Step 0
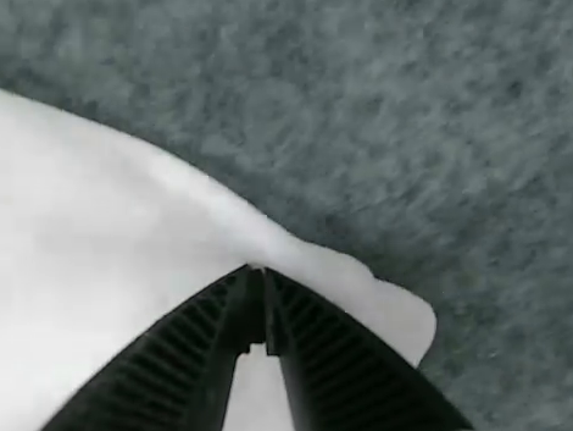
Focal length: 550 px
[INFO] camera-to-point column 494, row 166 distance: 113 millimetres.
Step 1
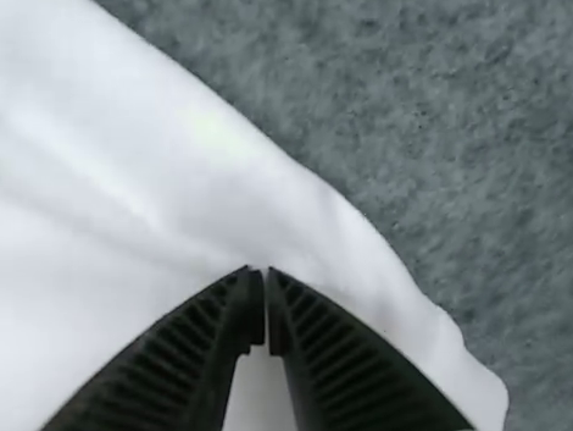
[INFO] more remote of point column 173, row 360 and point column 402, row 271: Point column 402, row 271.
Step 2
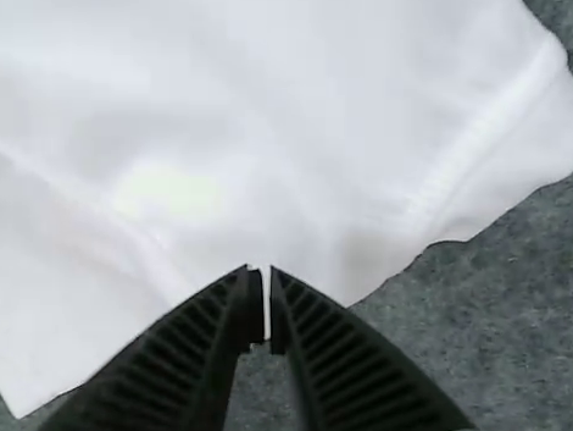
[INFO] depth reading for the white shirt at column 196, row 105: 157 millimetres.
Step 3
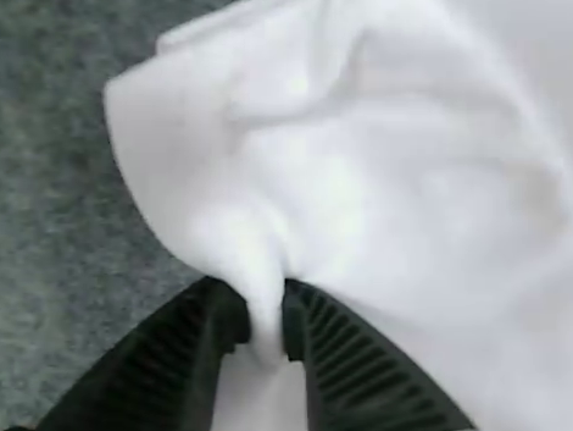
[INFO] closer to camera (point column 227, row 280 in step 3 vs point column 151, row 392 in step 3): Point column 151, row 392 in step 3.
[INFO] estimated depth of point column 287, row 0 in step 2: 143 millimetres.
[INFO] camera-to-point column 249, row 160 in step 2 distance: 163 millimetres.
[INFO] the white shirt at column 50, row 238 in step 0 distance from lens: 116 millimetres.
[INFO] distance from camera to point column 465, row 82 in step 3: 89 millimetres.
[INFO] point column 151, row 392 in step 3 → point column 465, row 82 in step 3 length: 72 millimetres.
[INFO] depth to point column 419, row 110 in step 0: 108 millimetres.
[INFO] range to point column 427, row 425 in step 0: 84 millimetres.
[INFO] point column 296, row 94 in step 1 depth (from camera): 115 millimetres.
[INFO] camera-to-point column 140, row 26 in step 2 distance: 148 millimetres.
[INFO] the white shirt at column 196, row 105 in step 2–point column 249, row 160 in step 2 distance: 22 millimetres.
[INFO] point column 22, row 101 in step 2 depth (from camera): 161 millimetres.
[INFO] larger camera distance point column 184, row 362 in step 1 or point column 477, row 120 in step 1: Point column 477, row 120 in step 1.
